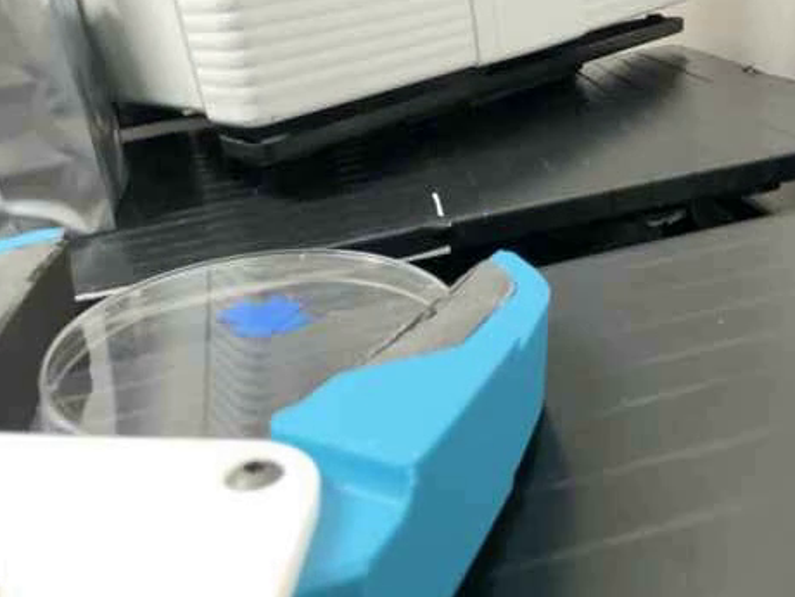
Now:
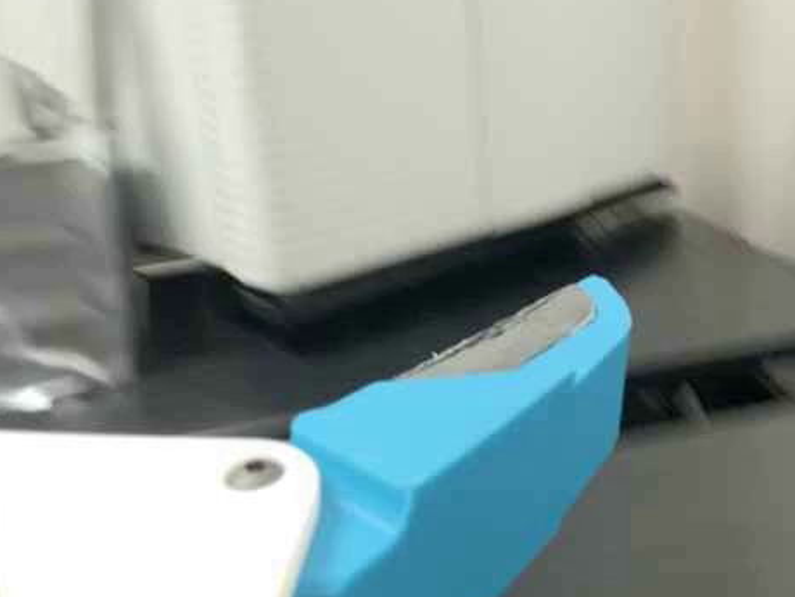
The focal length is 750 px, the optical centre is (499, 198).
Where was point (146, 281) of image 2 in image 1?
[129, 140]
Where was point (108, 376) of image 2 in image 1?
[90, 224]
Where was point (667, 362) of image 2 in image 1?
[671, 184]
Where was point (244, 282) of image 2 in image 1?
[220, 123]
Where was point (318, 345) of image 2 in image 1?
[308, 188]
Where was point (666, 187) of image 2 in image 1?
[667, 23]
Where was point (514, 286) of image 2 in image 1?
[510, 124]
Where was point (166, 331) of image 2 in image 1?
[152, 184]
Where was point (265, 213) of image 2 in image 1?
[233, 43]
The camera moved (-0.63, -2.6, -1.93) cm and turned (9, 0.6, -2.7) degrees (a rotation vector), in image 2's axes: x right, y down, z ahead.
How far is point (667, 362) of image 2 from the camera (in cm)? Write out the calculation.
Same point in image 1: (671, 184)
Lens distortion: small
Without the rotation = (671, 184) rotated by (-9, -0.6, 2.7) degrees = (662, 310)
Parallax in y = 310 - 362 = -52 px
Pixels from centre = 310 - 198 = 112 px
Depth = (focal length × move down - pixels from centre × move ahead) / parallax = (750 × (-2.6) - 112 × (-1.93)) / (-52) = (-1950 - (-216.16)) / (-52) = -1733.84 / (-52) = 33.3 cm
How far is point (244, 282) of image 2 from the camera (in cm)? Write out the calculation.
Same point in image 1: (220, 123)
Lens distortion: small
Without the rotation = (220, 123) rotated by (-9, -0.6, 2.7) degrees = (213, 228)
Parallax in y = 228 - 282 = -54 px
Pixels from centre = 228 - 198 = 30 px
Depth = (focal length × move down - pixels from centre × move ahead) / parallax = (750 × (-2.6) - 30 × (-1.93)) / (-54) = (-1950 - (-57.9)) / (-54) = -1892.1 / (-54) = 35.0 cm
